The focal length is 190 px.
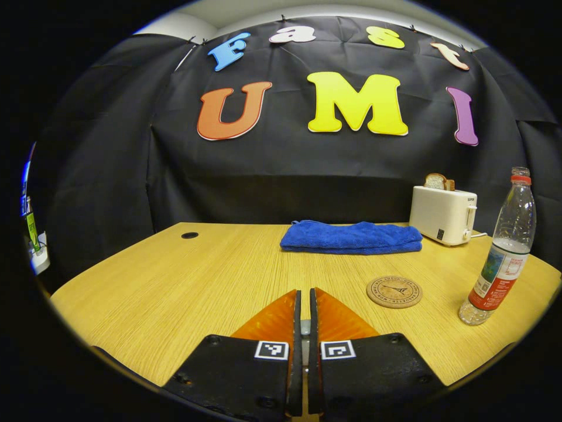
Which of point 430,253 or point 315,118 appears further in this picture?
point 315,118

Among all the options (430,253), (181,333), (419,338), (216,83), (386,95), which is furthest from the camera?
(216,83)

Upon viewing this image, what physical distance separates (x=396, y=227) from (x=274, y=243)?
1.054 feet

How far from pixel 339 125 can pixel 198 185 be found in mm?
546

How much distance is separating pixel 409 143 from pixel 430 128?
12.8cm

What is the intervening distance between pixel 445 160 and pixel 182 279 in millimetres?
838

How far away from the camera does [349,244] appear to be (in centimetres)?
37.2

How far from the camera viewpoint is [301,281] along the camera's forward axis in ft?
0.919

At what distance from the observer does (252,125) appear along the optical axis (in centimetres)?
58.7

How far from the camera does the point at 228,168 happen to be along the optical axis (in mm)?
613

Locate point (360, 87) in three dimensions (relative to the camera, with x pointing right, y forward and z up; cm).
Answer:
(25.7, 47.9, 50.4)

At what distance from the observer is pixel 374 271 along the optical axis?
28.7 cm

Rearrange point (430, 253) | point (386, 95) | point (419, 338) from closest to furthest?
point (419, 338)
point (430, 253)
point (386, 95)

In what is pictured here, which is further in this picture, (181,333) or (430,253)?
(430,253)

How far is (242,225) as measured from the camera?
617mm

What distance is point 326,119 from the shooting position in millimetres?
530

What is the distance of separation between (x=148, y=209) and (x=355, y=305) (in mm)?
841

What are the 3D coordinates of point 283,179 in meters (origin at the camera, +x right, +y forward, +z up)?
(0.007, 0.579, 0.111)

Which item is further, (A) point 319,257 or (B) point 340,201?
(B) point 340,201

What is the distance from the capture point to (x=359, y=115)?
500 millimetres

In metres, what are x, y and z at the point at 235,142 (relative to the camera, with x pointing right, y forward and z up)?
(-0.167, 0.603, 0.268)

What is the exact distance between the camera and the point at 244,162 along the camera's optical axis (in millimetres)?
600

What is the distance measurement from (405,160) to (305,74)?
513 mm
